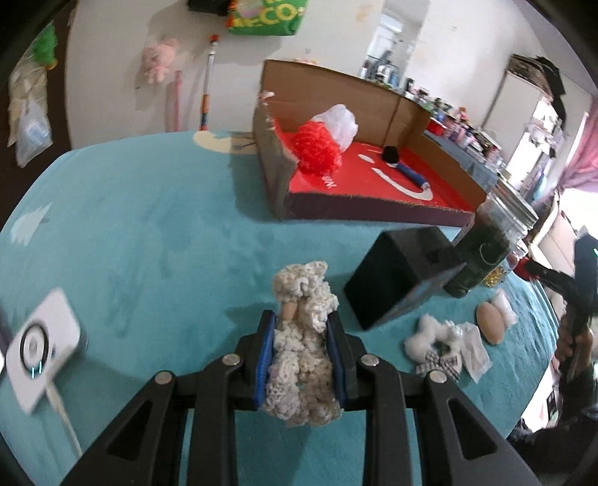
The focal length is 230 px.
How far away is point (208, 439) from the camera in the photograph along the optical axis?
4.3 cm

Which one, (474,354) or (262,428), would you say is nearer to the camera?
(262,428)

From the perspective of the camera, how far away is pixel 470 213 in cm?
26.9

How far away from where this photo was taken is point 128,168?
22.6cm

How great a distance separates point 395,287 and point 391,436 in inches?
3.75

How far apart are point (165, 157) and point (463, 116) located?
1.916 meters

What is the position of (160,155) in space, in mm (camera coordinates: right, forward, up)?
(-197, 257, 147)

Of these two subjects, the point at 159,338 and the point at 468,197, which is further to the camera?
the point at 468,197

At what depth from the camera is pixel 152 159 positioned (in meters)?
0.248

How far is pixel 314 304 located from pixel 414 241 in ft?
0.258

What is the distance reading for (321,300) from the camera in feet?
0.363

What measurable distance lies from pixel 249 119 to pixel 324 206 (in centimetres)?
117.3

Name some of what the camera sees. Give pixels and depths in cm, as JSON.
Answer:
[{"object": "black box", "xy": [402, 277], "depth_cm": 12.2}, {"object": "cardboard box", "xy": [359, 176], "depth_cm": 31.6}, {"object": "nubbly cream knitted toy", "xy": [301, 337], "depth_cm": 10.3}]

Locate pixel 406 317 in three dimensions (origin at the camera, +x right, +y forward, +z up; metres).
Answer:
(0.090, 0.175, -0.049)

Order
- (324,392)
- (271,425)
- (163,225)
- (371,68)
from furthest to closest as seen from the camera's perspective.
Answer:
1. (371,68)
2. (163,225)
3. (271,425)
4. (324,392)

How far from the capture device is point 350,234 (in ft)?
0.743

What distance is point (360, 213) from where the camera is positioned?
0.746ft

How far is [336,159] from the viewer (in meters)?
0.268
